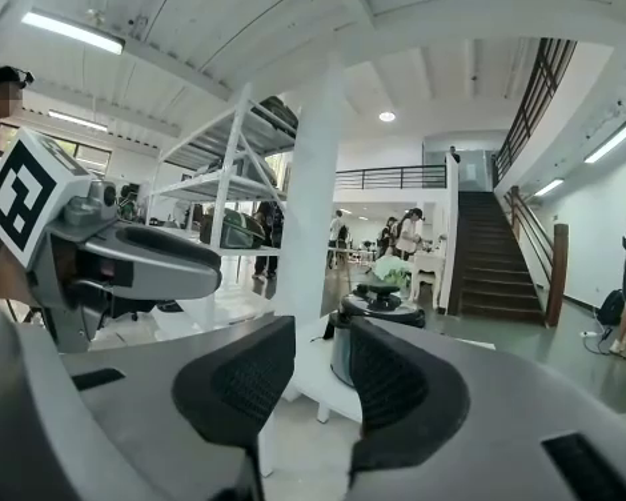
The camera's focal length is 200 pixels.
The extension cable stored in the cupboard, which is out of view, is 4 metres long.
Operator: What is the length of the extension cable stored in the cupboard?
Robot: The extension cable stored in the cupboard is 4 metres long.
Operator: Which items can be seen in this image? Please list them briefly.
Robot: Gripper jaws, staircase, metal shelving, pillar, railings, people, ceiling lights
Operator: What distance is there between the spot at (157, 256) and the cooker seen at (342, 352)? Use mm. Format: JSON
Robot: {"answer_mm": 521}
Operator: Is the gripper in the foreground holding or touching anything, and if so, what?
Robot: The gripper does not appear to be holding anything, as its jaws are open.
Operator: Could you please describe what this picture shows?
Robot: The picture shows a wide-angle view of a bright, white-walled indoor space, with an open gripper in the foreground, metal shelving and a second device bearing a black-and-white marker on the left, a dark staircase on the right, and several people in the background.
